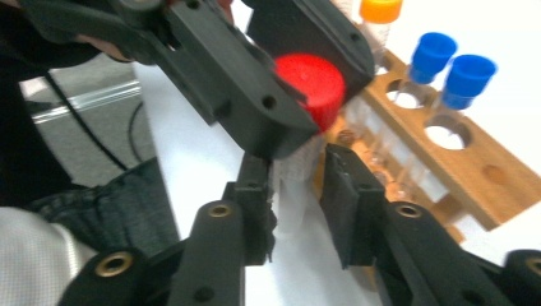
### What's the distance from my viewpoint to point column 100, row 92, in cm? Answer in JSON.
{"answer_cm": 120.8}

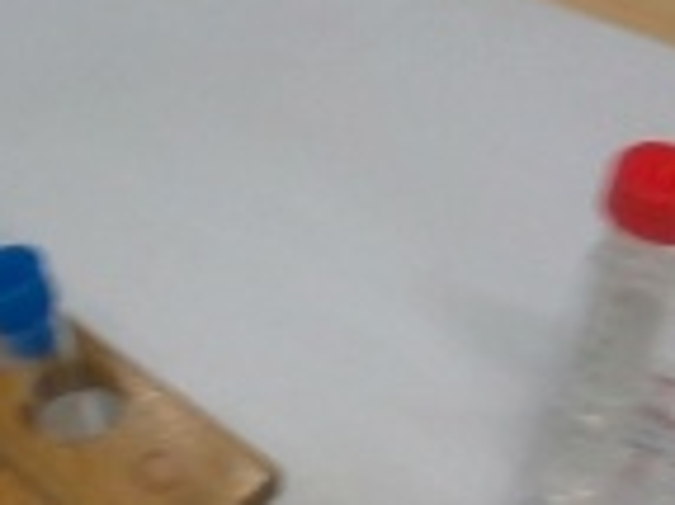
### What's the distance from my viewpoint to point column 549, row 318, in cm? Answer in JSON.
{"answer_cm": 35.6}

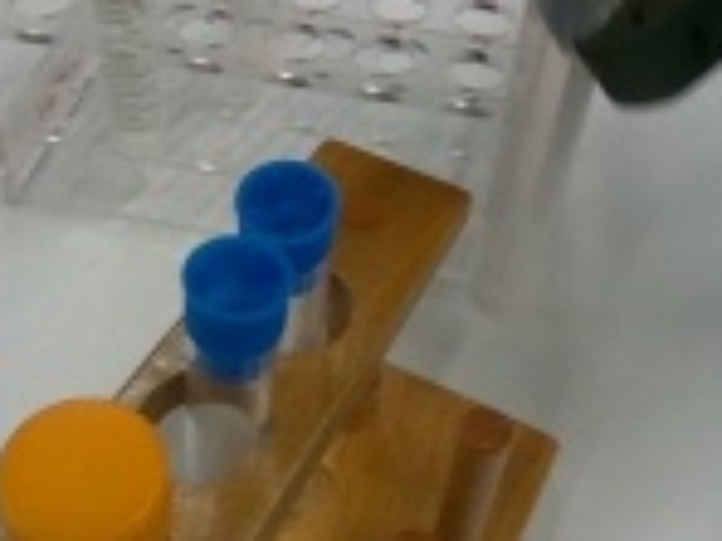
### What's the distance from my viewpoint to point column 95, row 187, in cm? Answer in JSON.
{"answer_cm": 31.9}

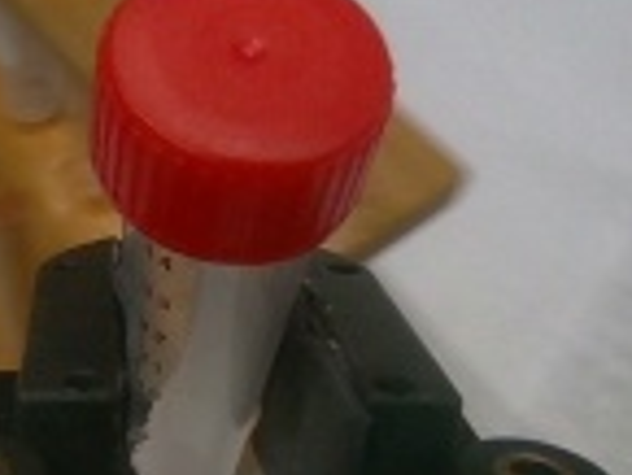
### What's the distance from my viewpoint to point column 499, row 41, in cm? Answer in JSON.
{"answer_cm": 29.5}

